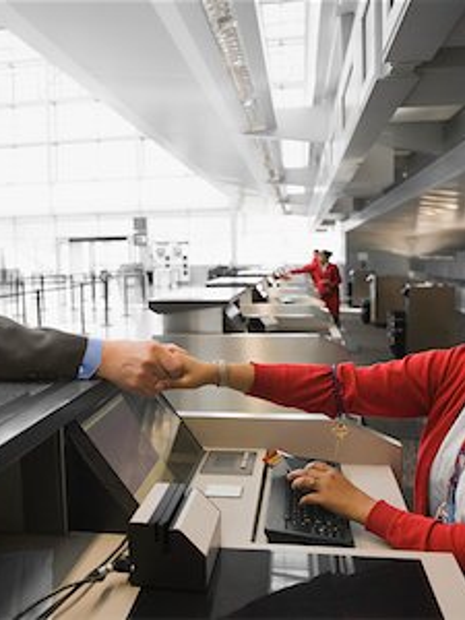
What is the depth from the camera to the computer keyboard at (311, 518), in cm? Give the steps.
Edges: (307, 458), (307, 544)
Actual size parallel to the image plane ~ 20.4 cm
Size in the image = 544 - 458 = 86 px
Focal length ~ 640 px
Depth = focal length * actual size / size in the image = 640 * 20.4 / 86 = 151.8 cm
